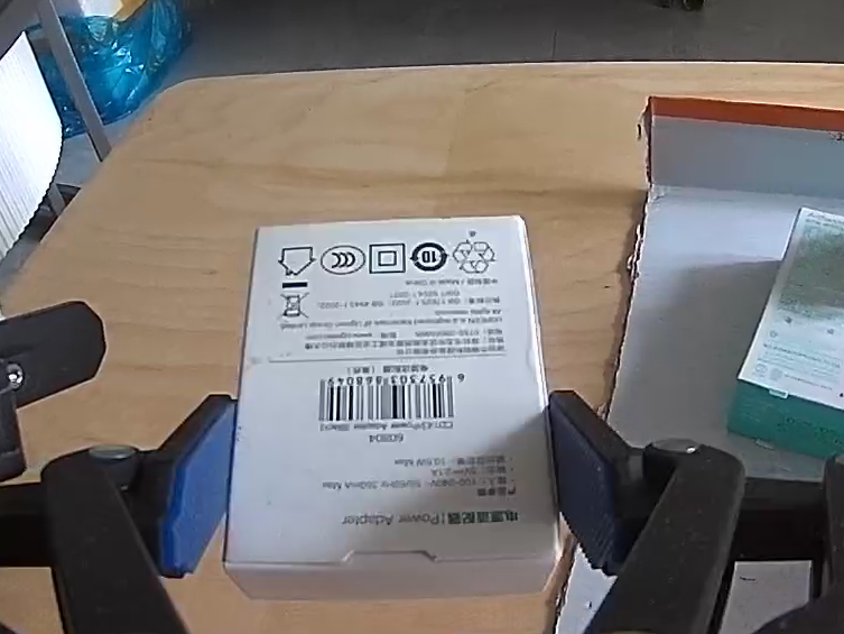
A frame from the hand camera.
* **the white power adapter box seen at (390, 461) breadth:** 2in
